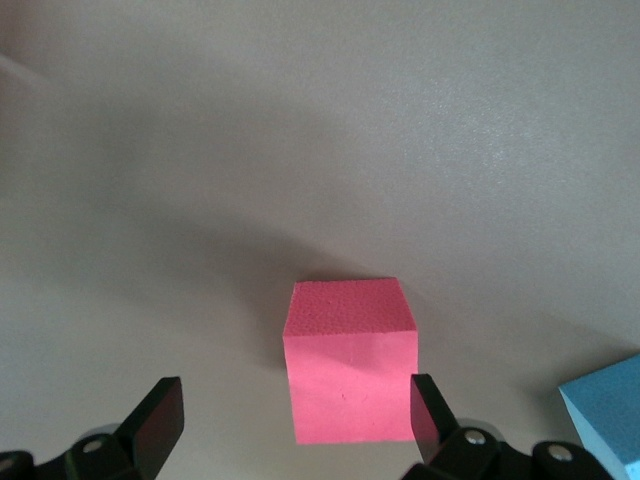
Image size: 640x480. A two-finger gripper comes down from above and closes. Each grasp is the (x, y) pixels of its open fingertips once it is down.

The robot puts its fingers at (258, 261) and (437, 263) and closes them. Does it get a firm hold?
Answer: No

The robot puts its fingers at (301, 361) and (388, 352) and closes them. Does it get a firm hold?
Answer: No

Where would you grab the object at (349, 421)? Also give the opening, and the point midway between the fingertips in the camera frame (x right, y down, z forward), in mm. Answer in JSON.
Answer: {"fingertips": [[274, 352], [425, 349]], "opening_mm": 80, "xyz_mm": [15, 58, 206]}

